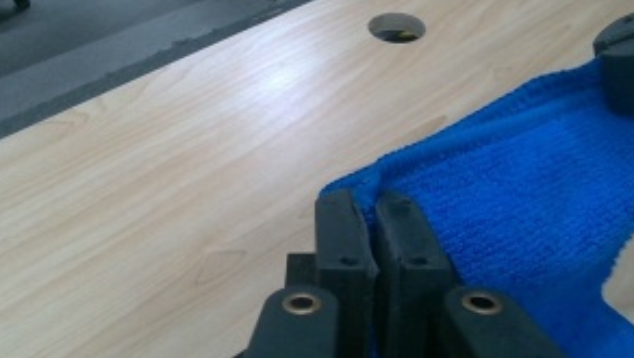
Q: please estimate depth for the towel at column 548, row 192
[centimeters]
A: 13.2
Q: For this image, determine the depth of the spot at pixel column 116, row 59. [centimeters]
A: 141.5
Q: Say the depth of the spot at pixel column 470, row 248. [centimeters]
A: 11.5
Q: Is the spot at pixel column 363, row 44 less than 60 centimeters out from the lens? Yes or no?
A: yes
